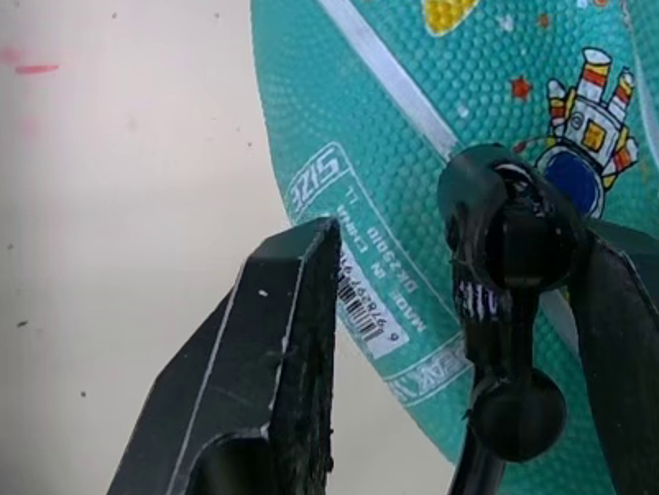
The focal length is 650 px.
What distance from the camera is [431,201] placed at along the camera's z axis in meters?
0.123

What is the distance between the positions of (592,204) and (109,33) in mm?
195

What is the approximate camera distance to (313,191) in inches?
5.53

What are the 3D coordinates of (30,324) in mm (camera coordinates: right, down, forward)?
(-94, 24, 215)

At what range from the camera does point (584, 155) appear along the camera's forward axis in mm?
120

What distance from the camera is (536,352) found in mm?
108

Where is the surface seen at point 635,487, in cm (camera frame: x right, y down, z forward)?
(3.5, 2.7, 7.2)

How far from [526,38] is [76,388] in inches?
6.61

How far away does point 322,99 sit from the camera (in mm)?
139

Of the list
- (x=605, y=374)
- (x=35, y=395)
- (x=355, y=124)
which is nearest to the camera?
(x=605, y=374)

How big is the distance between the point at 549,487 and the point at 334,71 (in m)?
0.092

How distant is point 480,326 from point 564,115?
52 mm

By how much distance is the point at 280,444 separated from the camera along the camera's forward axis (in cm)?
6.4

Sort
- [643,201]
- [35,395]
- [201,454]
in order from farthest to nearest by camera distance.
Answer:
[35,395], [643,201], [201,454]

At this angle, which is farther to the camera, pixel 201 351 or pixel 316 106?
pixel 316 106

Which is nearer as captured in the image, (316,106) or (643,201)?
(643,201)

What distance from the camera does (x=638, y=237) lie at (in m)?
0.082

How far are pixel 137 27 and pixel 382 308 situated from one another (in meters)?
0.168

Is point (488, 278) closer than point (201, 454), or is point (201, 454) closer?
point (201, 454)

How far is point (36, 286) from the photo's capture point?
21.8 cm

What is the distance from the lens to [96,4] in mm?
247

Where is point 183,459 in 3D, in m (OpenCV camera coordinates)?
(-0.013, 0.019, 0.061)
